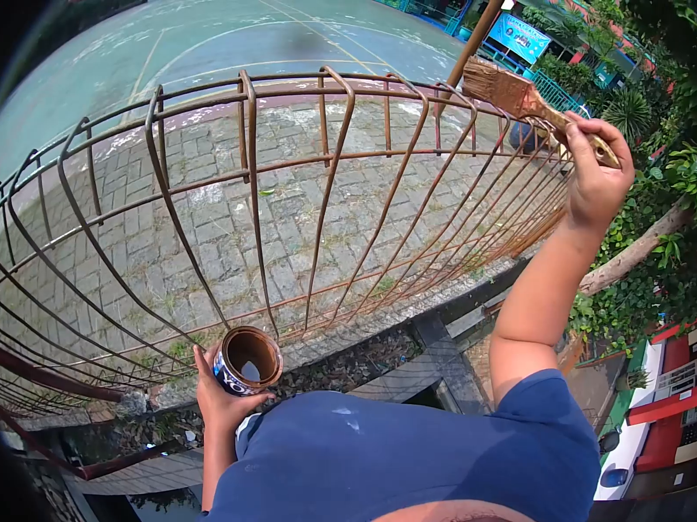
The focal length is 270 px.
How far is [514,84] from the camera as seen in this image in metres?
0.187

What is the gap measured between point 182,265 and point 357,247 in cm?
88.7

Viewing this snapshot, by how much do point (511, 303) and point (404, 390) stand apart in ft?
4.221

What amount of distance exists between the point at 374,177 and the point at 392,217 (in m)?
0.327

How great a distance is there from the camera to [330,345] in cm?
108.5

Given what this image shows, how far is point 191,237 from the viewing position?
3.843 ft

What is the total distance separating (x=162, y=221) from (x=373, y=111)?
1.847 m

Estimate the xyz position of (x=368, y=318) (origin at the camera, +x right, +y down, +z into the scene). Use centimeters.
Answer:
(8.6, 25.6, 117.5)

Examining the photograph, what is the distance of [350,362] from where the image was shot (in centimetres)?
149.0

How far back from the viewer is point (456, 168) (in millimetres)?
1957

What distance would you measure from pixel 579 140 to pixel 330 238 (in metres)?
1.252

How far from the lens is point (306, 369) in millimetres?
1387

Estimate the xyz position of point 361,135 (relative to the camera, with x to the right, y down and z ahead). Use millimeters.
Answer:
(84, -950, 1880)

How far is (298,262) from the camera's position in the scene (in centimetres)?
127.1

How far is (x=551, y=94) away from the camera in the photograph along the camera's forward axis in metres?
5.119

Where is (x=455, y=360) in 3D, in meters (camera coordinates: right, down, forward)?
(0.681, 0.647, 1.555)

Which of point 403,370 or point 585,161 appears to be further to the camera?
point 403,370

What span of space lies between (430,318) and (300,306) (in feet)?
2.825

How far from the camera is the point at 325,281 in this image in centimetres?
125.9
